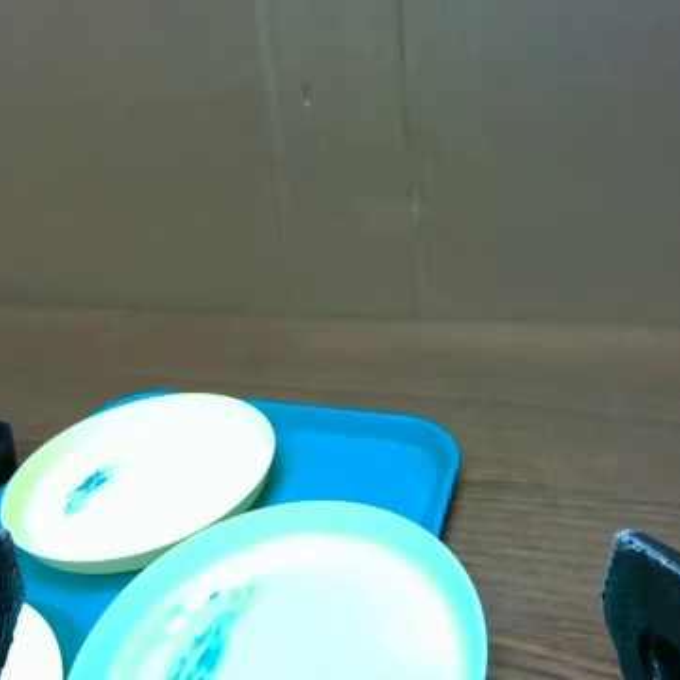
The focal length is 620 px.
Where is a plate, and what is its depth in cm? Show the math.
Location: (312, 592)
Edges: (125, 590), (473, 590)
Size in the image = 473 − 125 = 348 px
Actual size ≈ 17.3 cm
Distance from the camera = focal length × actual size ÷ size in the image = 620 × 17.3 ÷ 348 = 30.8 cm
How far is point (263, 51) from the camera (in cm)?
59.1
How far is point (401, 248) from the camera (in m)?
0.617
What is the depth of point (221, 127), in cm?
64.0
